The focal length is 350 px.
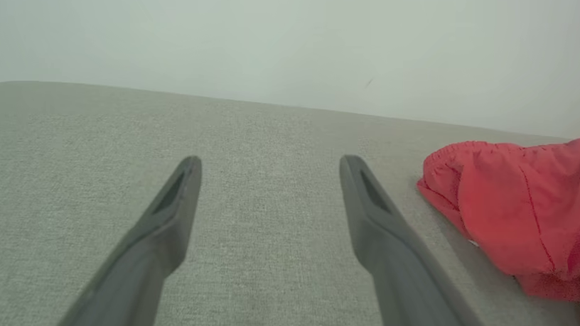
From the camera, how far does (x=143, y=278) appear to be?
6.8 cm

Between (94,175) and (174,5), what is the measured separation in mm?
378

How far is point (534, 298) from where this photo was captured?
247 millimetres

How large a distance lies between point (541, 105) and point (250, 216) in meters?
0.710

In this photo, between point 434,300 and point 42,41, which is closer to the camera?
point 434,300

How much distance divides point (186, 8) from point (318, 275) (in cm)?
48.4

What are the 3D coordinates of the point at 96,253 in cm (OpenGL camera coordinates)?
(-12.2, -5.7, -20.7)

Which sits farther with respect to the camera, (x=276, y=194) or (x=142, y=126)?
(x=142, y=126)

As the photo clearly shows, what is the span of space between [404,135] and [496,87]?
1.197ft

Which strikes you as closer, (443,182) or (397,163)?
(443,182)

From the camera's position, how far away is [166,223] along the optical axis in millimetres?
80

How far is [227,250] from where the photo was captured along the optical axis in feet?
0.749

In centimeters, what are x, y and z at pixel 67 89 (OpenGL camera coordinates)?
(-28.1, 9.3, -40.8)

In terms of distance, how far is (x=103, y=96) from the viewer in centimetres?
39.2

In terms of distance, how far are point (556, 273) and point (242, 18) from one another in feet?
1.691

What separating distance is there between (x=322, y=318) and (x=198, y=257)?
8.5 cm

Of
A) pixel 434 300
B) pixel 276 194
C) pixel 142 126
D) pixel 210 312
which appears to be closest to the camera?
pixel 434 300

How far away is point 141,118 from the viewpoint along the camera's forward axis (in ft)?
1.156

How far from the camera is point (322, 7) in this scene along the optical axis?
22.05 inches

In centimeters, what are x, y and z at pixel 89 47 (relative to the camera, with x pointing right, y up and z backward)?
(-33.7, 19.6, -54.7)

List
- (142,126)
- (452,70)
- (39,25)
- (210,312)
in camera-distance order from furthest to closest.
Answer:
(452,70) > (39,25) > (142,126) > (210,312)

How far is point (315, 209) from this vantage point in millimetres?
276

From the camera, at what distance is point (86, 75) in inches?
22.41
